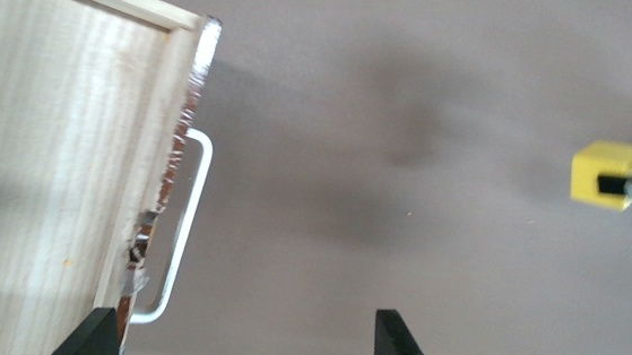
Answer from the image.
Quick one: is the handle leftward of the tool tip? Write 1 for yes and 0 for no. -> 1
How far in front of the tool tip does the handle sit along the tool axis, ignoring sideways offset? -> That'd be 303 millimeters.
